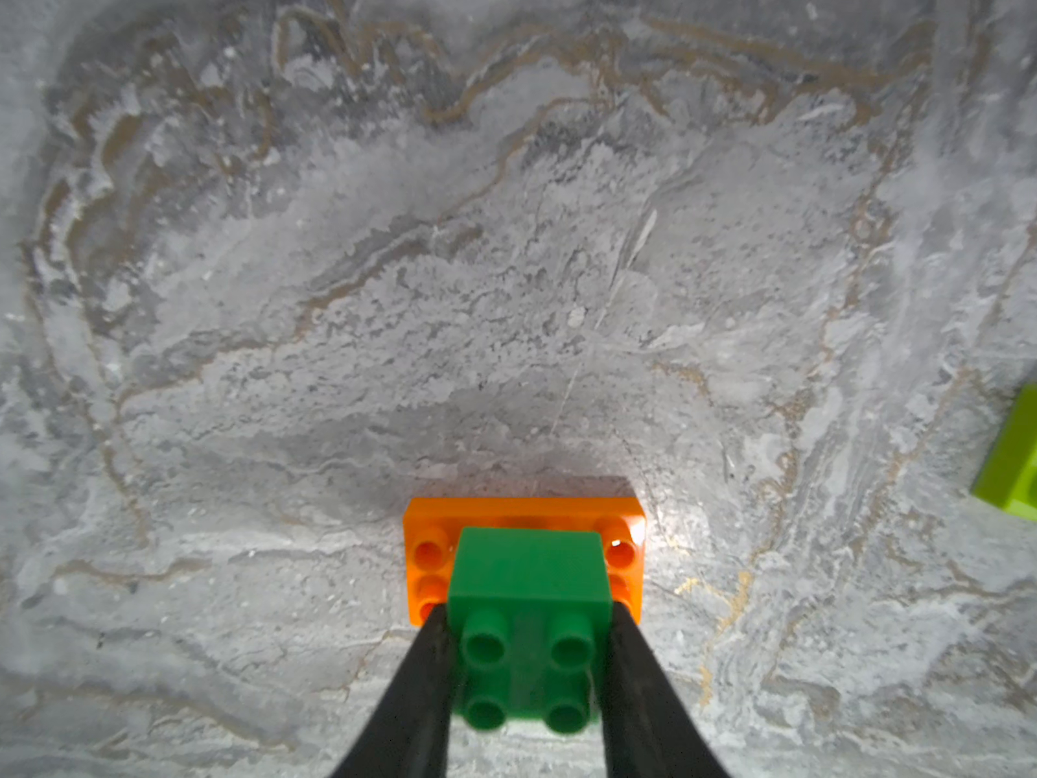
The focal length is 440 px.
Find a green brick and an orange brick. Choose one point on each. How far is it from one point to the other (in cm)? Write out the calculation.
Green brick: at (531, 592), depth ≈ 8.2 cm
Orange brick: at (436, 517), depth ≈ 11.2 cm
Gap in the image plane ≈ 2.5 cm
Depth gap = 11.2 − 8.2 = 3.0 cm
Total distance = √(gap in the image plane² + depth gap²) = √(2.5² + 3.0²) = 3.9 cm
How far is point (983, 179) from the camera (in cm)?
10.7
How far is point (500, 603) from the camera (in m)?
0.081
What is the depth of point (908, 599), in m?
0.130
